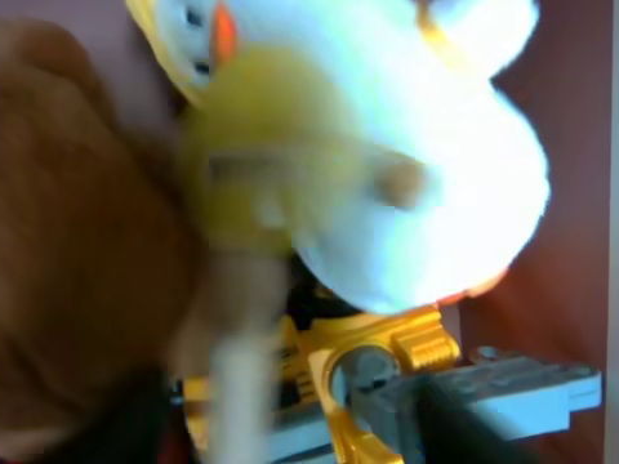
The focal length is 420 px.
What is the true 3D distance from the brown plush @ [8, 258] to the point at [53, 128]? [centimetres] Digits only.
2.9
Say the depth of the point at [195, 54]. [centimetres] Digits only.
10.7
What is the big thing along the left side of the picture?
It looks like something soft, brown and fuzzy, perhaps a plush toy.
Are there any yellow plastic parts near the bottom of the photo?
Yes, there are yellow plastic parts next to some grey ones.
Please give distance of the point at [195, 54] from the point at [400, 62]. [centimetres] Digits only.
5.2
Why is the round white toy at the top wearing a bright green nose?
Its nose is actually orange.
